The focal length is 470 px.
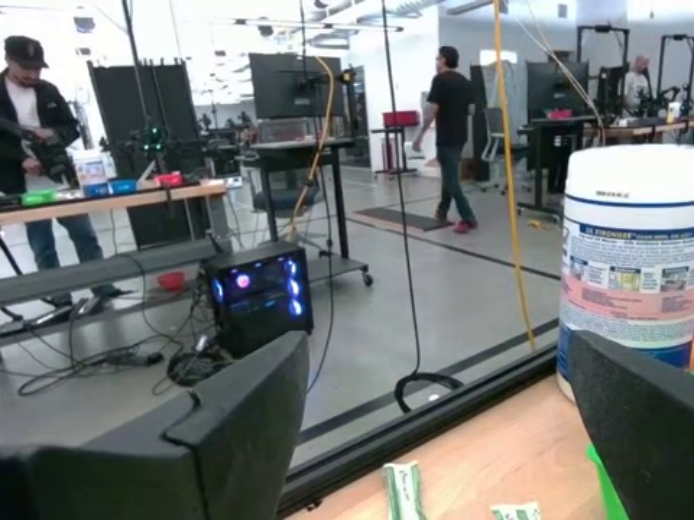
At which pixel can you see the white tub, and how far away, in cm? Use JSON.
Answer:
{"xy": [638, 260], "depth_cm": 29.6}

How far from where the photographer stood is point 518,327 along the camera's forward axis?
1954mm

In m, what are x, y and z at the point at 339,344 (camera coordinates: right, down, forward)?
(-0.029, 0.366, 2.038)

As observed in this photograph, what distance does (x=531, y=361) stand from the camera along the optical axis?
42.0 cm

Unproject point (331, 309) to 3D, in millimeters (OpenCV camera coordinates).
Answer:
(-70, 253, 2393)

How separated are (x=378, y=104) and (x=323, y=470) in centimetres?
465.2

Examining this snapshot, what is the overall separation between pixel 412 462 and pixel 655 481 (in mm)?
276

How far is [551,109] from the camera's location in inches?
144.27

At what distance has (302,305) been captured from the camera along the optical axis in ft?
6.90

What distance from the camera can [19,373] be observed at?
214.1 cm

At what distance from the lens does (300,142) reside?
234.2 centimetres

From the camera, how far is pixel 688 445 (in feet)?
0.21

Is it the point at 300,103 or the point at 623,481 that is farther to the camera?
the point at 300,103

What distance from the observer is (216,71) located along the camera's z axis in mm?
4336

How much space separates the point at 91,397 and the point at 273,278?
81.2 centimetres

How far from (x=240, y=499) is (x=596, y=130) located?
4021 millimetres

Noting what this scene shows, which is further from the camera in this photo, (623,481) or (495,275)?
(495,275)

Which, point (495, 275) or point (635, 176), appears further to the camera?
point (495, 275)
